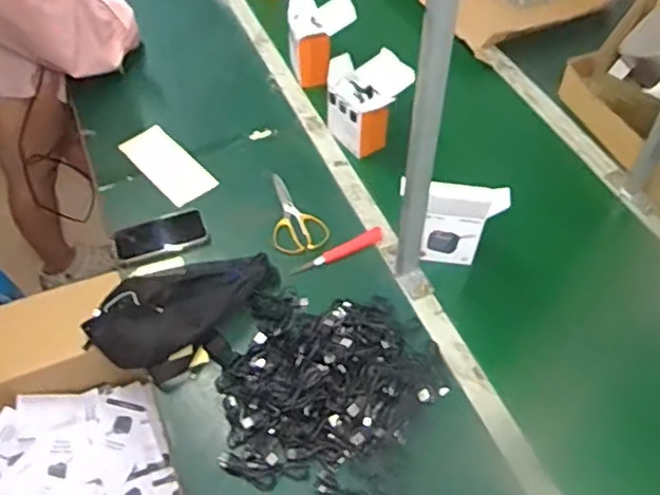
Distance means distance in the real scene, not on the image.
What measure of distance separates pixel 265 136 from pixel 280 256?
29.7 cm

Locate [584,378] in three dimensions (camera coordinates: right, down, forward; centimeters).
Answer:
(45.4, 23.4, 112.6)

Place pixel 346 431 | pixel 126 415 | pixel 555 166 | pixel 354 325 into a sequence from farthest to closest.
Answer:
pixel 555 166, pixel 126 415, pixel 354 325, pixel 346 431

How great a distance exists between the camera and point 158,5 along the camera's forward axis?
156.3 cm

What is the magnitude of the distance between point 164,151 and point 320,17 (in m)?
0.405

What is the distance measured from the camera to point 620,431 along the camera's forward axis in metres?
1.069

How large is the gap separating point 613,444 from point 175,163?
916 mm

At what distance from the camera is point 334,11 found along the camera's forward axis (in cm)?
125.8

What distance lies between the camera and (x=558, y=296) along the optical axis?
1191mm

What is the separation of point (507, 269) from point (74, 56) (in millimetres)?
942

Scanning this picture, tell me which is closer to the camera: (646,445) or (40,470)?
(40,470)

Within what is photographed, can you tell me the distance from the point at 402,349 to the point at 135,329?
39.3cm

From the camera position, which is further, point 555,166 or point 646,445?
point 555,166

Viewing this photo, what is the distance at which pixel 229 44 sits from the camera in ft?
4.736

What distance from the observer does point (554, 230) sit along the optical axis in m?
1.217

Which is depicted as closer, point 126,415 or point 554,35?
point 126,415

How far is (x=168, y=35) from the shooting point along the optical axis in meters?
1.487

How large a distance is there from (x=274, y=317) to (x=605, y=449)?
2.065 feet

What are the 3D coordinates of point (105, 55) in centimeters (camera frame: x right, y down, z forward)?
(-45.0, -38.5, 128.1)

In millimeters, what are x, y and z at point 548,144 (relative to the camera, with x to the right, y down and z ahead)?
(424, -200, 1227)

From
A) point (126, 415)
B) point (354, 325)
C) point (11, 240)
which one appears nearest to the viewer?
point (354, 325)

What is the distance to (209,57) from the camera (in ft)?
4.666

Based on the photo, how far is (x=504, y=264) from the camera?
1274 mm
